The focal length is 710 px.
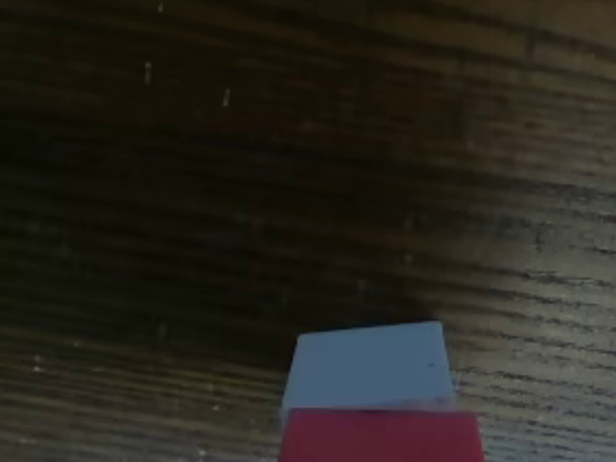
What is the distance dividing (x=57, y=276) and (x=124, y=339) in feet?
0.053

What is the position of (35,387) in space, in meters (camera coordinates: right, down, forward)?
(-0.050, 0.029, 0.134)

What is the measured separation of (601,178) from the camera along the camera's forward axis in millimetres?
114

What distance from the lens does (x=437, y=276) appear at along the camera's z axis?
0.121 m

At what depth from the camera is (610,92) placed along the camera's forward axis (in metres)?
0.110

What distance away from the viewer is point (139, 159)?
12.1 cm

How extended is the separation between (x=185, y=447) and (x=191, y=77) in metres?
0.069

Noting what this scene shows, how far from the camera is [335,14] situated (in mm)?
111

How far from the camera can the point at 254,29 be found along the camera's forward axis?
113 mm

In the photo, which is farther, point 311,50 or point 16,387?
point 16,387

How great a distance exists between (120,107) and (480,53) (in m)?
0.059

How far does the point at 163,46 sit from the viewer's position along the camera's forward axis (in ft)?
0.378

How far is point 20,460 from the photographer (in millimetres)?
139

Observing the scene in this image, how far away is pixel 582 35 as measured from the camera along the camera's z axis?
10.8cm

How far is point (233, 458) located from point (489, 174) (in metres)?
0.072

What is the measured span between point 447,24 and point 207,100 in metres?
0.040

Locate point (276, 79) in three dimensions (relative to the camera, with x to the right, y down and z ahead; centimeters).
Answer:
(-0.5, -2.4, 11.5)

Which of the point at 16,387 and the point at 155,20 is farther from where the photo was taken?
the point at 16,387

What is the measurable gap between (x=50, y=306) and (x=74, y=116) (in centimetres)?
3.5

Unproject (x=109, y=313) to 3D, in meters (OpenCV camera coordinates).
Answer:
(-0.035, 0.015, 0.129)
